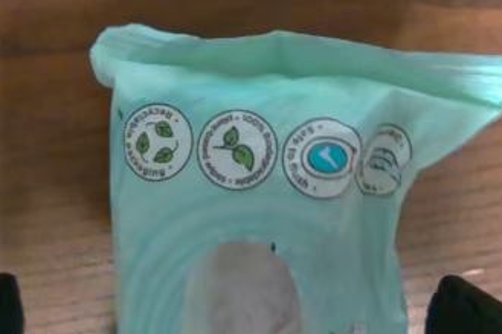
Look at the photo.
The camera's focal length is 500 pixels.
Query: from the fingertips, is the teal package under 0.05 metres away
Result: Yes.
